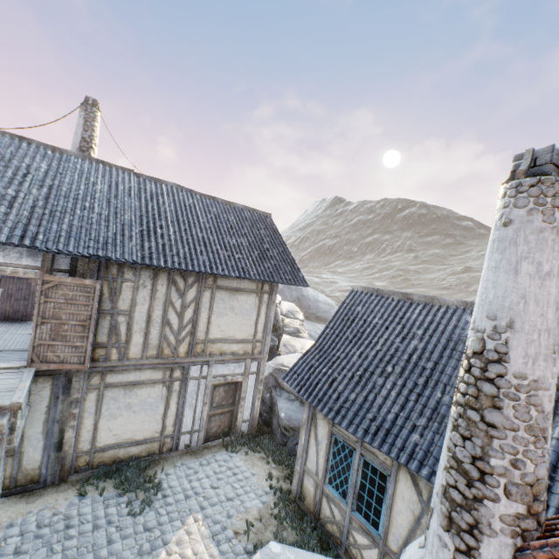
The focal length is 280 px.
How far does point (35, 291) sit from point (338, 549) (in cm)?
1267

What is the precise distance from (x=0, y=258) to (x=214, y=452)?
26.0 ft

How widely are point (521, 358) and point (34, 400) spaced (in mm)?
9524

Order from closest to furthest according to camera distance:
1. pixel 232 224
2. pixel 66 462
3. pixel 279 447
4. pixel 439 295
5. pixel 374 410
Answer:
pixel 374 410 → pixel 66 462 → pixel 279 447 → pixel 232 224 → pixel 439 295

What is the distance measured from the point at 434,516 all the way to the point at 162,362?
7.15m

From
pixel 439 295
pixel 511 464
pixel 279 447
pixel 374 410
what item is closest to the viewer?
pixel 511 464

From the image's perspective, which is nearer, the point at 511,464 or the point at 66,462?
the point at 511,464

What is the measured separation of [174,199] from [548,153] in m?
9.76

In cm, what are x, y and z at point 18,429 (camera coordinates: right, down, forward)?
(-518, 298, 555)

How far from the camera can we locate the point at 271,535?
21.5ft

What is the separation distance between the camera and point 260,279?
30.3 feet

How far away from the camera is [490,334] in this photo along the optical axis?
3.55m

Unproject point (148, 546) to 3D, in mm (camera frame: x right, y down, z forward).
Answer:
(-2769, 5620, 5887)

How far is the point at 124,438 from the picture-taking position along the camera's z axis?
25.9ft

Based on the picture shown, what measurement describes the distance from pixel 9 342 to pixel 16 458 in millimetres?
3287

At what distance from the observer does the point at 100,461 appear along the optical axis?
7613 millimetres

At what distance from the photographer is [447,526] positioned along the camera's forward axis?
11.8ft

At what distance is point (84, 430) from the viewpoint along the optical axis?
24.0 ft

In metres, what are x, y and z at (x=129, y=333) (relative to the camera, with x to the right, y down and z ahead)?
(-4.12, 1.48, 7.68)

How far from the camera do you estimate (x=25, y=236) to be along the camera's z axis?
19.6 feet

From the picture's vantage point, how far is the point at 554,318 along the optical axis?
330 centimetres

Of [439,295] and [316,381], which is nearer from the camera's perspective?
[316,381]

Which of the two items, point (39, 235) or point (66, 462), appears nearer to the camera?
point (39, 235)
